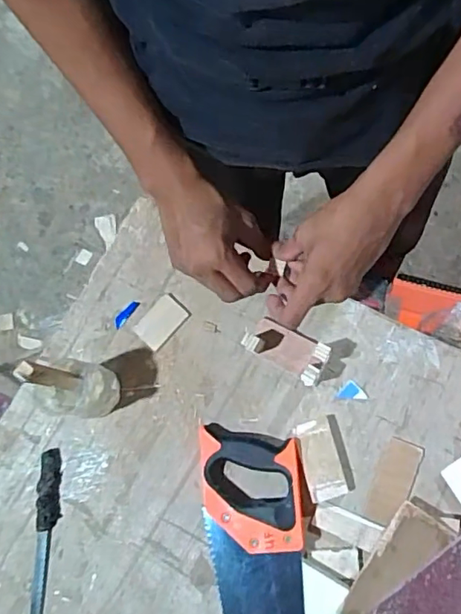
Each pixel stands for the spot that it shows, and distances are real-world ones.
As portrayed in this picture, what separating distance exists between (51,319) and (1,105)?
66.1cm

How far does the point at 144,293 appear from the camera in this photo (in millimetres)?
720

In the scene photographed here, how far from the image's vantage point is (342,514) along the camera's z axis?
624 millimetres

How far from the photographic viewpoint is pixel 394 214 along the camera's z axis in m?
0.453

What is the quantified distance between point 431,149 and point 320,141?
0.097 meters

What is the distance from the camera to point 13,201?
1.569m

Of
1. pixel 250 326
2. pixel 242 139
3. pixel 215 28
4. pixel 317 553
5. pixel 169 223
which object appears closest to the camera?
pixel 215 28

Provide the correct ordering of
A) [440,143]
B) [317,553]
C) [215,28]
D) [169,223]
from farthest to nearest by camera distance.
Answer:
[317,553], [169,223], [440,143], [215,28]

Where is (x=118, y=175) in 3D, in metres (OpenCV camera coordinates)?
(-0.298, -0.359, 1.527)

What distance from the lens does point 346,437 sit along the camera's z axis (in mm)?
645

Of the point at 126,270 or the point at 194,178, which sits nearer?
the point at 194,178

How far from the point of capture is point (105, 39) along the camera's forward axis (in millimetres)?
458

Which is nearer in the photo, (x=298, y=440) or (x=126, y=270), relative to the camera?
(x=298, y=440)

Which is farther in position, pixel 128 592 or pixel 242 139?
pixel 128 592

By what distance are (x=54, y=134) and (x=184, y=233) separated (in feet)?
4.100

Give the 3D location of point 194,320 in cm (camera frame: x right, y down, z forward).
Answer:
(-4.3, 1.7, 70.4)

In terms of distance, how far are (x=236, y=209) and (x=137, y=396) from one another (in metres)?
0.297

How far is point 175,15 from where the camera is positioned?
1.216ft

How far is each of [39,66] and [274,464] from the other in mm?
1493

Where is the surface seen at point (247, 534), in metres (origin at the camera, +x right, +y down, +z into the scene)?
(0.021, 0.257, 0.610)

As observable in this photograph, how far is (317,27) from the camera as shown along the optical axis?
1.157 feet

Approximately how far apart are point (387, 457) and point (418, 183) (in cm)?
34.4

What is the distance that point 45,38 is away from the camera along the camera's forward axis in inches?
17.69
